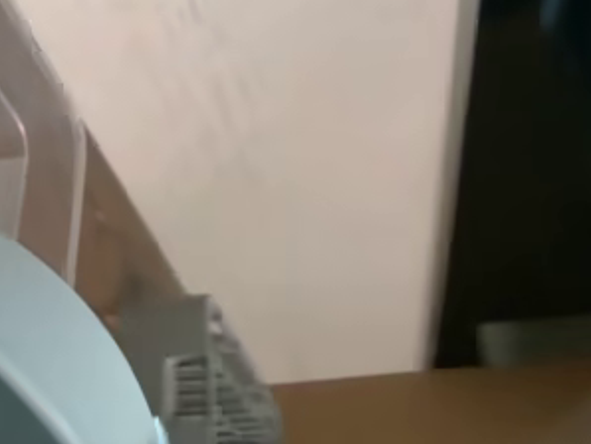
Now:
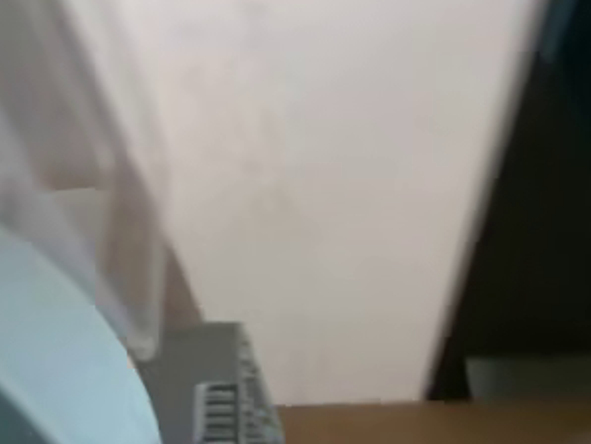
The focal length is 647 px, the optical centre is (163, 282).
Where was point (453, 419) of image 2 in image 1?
[452, 386]
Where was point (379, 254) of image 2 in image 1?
[354, 221]
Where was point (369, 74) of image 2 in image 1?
[316, 33]
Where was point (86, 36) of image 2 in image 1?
[25, 13]
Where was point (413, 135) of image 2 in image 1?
[370, 94]
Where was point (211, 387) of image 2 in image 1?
[180, 362]
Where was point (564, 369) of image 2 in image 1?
[561, 330]
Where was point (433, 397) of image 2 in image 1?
[437, 365]
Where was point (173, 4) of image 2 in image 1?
out of view
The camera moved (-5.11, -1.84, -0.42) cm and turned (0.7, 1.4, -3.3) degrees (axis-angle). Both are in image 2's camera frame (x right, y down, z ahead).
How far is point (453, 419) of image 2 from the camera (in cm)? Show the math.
Same point in image 1: (452, 386)
Lens distortion: small
With the camera's turn undone = (452, 386) rotated by (-0.7, -1.4, 3.3) degrees = (427, 409)
Disparity in x = 427 - 453 = -26 px
Pixels from centre = 427 - 163 = 264 px
Depth = (focal length * move right - pixels from centre * move ahead) / disparity = (647 * (-5.11) - 264 * (-0.42)) / (-26) = (-3306.17 - (-110.88)) / (-26) = -3195.29 / (-26) = 122.9 cm
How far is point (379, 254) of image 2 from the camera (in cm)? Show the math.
Same point in image 1: (354, 221)
Lens distortion: small
With the camera's turn undone = (354, 221) rotated by (-0.7, -1.4, 3.3) degrees = (340, 240)
Disparity in x = 340 - 379 = -39 px
Pixels from centre = 340 - 163 = 177 px
Depth = (focal length * move right - pixels from centre * move ahead) / disparity = (647 * (-5.11) - 177 * (-0.42)) / (-39) = (-3306.17 - (-74.34)) / (-39) = -3231.83 / (-39) = 82.9 cm
